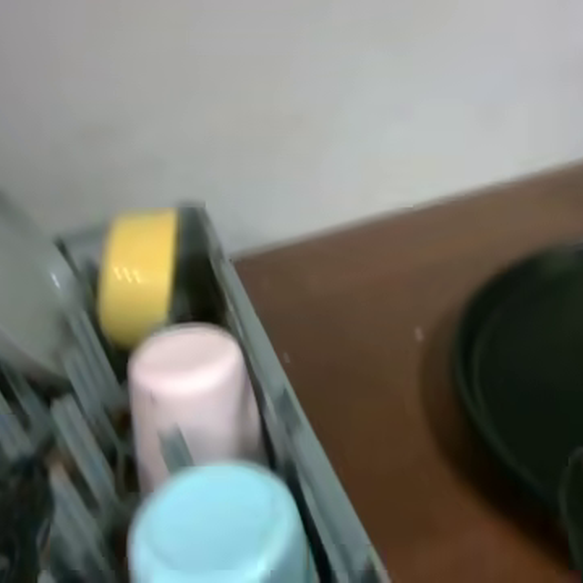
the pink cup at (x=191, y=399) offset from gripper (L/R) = Left: 55 mm.
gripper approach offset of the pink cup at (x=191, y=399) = 129 mm.
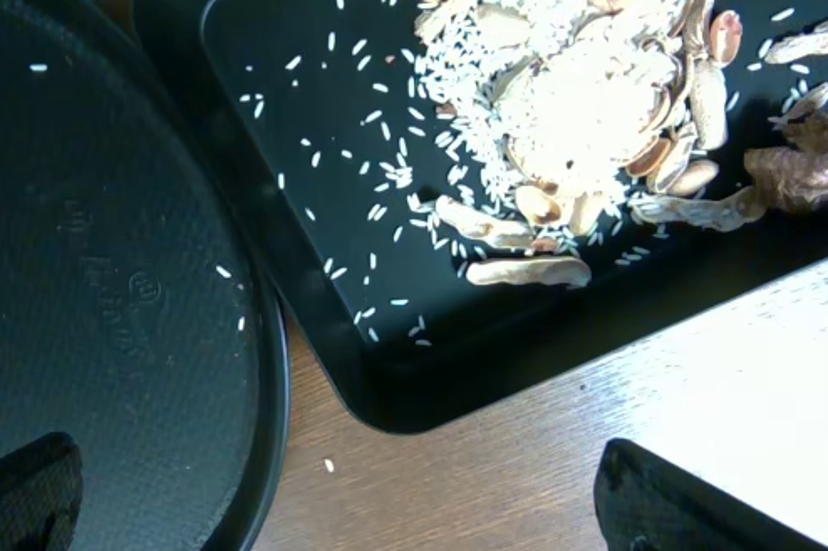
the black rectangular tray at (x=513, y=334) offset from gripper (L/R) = Right: 72 mm.
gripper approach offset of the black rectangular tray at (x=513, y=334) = 119 mm.
